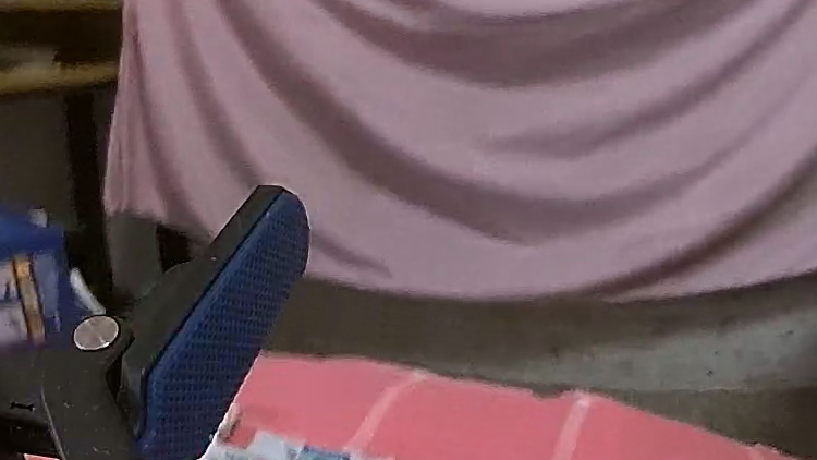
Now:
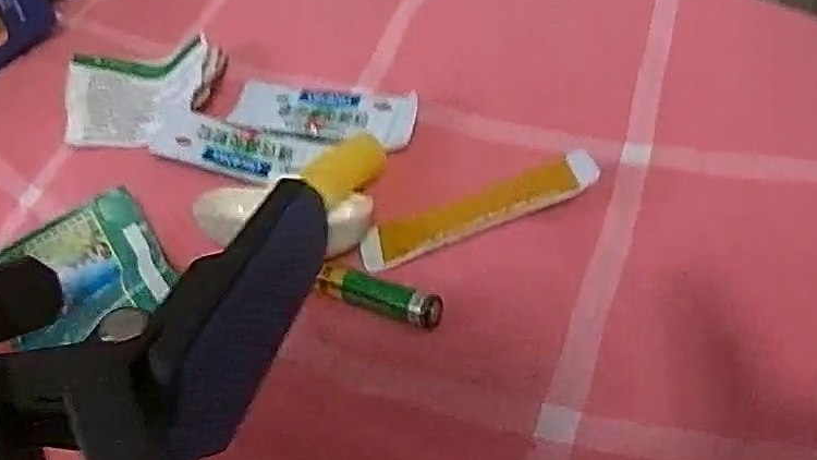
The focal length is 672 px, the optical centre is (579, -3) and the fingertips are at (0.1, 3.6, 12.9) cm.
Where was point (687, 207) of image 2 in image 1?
out of view
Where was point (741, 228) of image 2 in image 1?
out of view
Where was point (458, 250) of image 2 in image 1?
out of view
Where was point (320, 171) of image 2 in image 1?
out of view
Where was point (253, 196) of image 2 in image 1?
out of view
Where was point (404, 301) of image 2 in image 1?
out of view
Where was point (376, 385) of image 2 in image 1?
out of view
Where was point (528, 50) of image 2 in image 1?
[473, 441]
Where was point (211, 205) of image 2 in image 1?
out of view
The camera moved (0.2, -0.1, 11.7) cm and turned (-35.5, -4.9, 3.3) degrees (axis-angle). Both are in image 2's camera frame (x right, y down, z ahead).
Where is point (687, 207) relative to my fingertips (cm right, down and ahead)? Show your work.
In image 1: out of view, so can't triangulate
Depth by eye ≈ 18.9 cm
Right of the camera ≈ 3.2 cm
Down from the camera ≈ 6.2 cm
From the fingertips = (right, down, depth) − fingertips = (3.2, 6.2, 18.9) − (0.1, 3.6, 12.9) = (3.1, 2.6, 6.0) cm
Is that point where the fingertips would close? no
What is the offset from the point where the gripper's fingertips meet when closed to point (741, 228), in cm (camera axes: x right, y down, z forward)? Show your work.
In image 1: out of view, so can't triangulate
Depth by eye ≈ 18.1 cm
Right of the camera ≈ 4.6 cm
Down from the camera ≈ 6.6 cm
From the fingertips = (right, down, depth) − fingertips = (4.6, 6.6, 18.1) − (0.1, 3.6, 12.9) = (4.5, 3.0, 5.2) cm
Is that point where the fingertips would close? no
